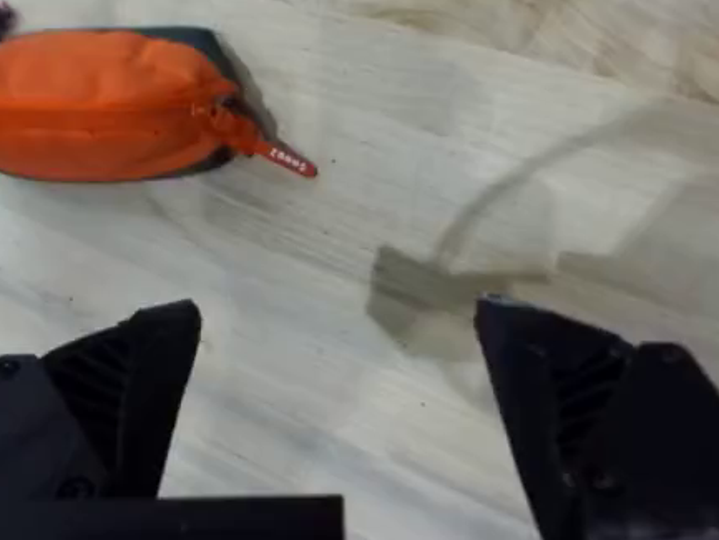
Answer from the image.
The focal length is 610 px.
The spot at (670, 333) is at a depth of 28.9 cm.
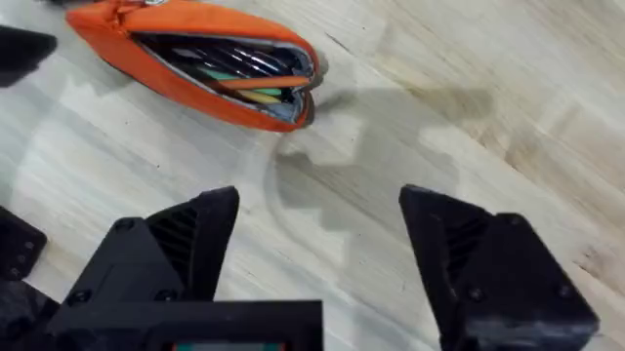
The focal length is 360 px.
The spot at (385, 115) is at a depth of 38.3 cm.
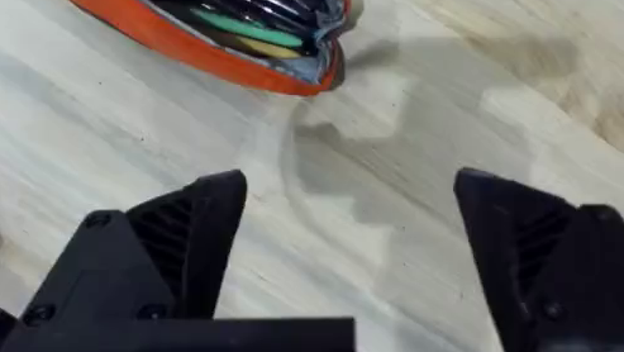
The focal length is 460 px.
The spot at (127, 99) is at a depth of 41.0 cm.
